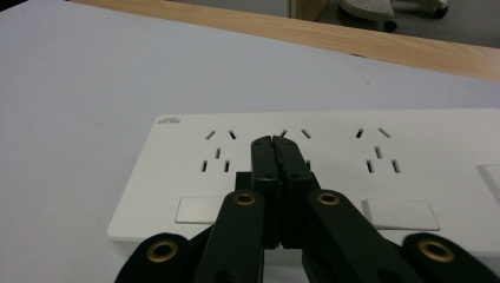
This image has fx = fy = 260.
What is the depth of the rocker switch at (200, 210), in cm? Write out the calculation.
True span ≈ 1.3 cm
Edge pixels: (200, 197), (200, 223)
Apparent span = 223 - 197 = 26 px
Depth = focal length · true span / apparent span = 260 · 1.3 / 26 = 13.0 cm
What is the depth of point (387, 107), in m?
0.193
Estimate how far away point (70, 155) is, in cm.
19.2
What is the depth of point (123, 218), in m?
0.126
